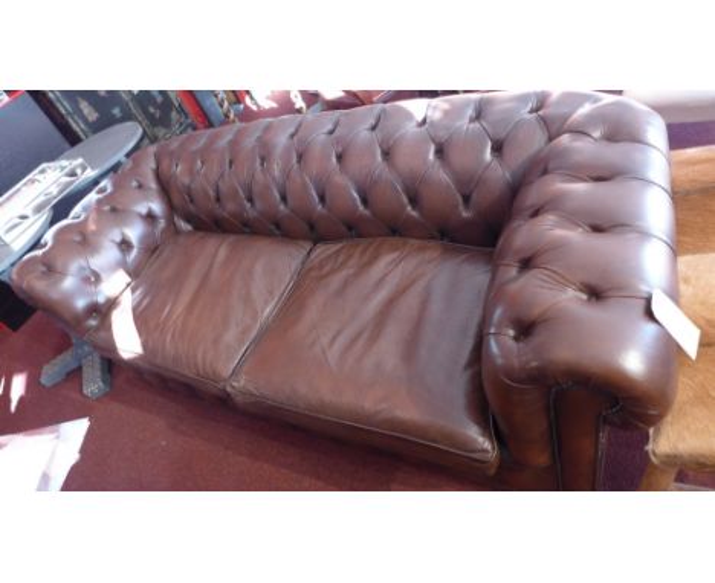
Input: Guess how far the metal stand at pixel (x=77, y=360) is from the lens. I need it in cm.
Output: 247.7 cm or so.
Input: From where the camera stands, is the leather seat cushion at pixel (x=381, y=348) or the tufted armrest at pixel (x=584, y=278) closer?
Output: The tufted armrest is nearer.
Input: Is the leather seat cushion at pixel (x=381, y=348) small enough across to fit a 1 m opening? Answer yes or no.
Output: Yes.
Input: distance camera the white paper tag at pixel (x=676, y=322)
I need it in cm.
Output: Roughly 95.5 cm from the viewpoint.
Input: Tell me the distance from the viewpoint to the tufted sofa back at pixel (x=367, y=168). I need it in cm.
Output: It's 169.1 cm away.
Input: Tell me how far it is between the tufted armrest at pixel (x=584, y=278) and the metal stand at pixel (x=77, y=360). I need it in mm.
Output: I'd say 2409 mm.
